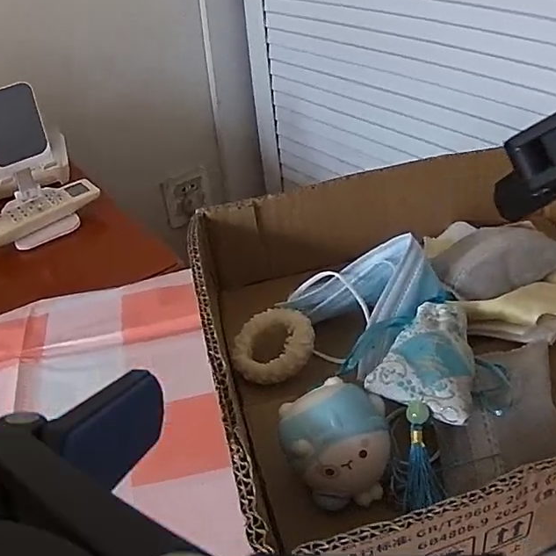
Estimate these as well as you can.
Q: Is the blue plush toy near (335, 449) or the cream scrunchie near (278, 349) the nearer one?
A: the blue plush toy
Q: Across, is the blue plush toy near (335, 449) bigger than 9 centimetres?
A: no
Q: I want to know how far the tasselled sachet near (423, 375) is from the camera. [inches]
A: 10.9 inches
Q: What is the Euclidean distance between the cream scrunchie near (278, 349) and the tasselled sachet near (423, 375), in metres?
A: 0.104 metres
